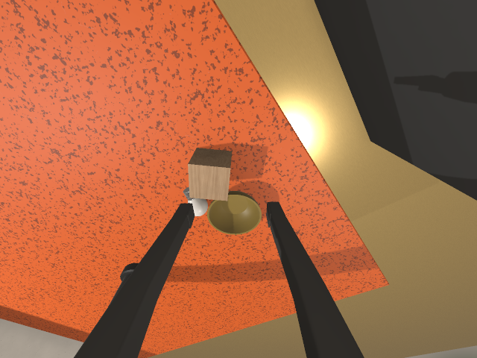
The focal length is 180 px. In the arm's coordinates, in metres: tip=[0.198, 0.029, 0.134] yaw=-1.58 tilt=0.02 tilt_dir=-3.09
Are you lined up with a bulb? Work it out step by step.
Bulb: pixel (197, 203)
Spot straight below the gripper: (234, 146)
Offset right in the image ~ -0.064 m
Offset up in the image ~ -0.089 m
Image right, in the arm's axes = (cos(yaw), sin(yaw)) = (cos(-1.58), sin(-1.58)) = (-0.009, -1.000)
Image up, in the arm's axes = (-sin(yaw), cos(yaw)) = (1.000, -0.009)
Move = offset right * image right + offset up * image up = -0.064 * (-0.009, -1.000) + (-0.089) * (1.000, -0.009) = (-0.088, 0.065) m
New position = tip + move = (0.198, 0.029) + (-0.088, 0.065) = (0.110, 0.094) m
Distance to move = sqrt((-0.088)**2 + 0.065**2) = 0.109 m
Lined up (within 0.02 m)? 0.109 >= 0.02, so no
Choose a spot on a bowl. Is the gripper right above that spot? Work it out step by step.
Bowl: pixel (235, 213)
Spot straight below the gripper: (234, 146)
Offset right in the image ~ -0.004 m
Offset up in the image ~ -0.134 m
Image right, in the arm's axes = (cos(yaw), sin(yaw)) = (cos(-1.58), sin(-1.58)) = (-0.009, -1.000)
Image up, in the arm's axes = (-sin(yaw), cos(yaw)) = (1.000, -0.009)
Move = offset right * image right + offset up * image up = -0.004 * (-0.009, -1.000) + (-0.134) * (1.000, -0.009) = (-0.134, 0.005) m
New position = tip + move = (0.198, 0.029) + (-0.134, 0.005) = (0.064, 0.034) m
Distance to move = sqrt((-0.134)**2 + 0.005**2) = 0.134 m
Lined up (within 0.02 m)? 0.134 >= 0.02, so no
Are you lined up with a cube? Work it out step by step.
Cube: pixel (209, 174)
Spot straight below the gripper: (234, 146)
Offset right in the image ~ -0.032 m
Offset up in the image ~ -0.016 m
Image right, in the arm's axes = (cos(yaw), sin(yaw)) = (cos(-1.58), sin(-1.58)) = (-0.009, -1.000)
Image up, in the arm's axes = (-sin(yaw), cos(yaw)) = (1.000, -0.009)
Move = offset right * image right + offset up * image up = -0.032 * (-0.009, -1.000) + (-0.016) * (1.000, -0.009) = (-0.016, 0.032) m
New position = tip + move = (0.198, 0.029) + (-0.016, 0.032) = (0.182, 0.061) m
Distance to move = sqrt((-0.016)**2 + 0.032**2) = 0.036 m
Lined up (within 0.02 m)? 0.036 >= 0.02, so no
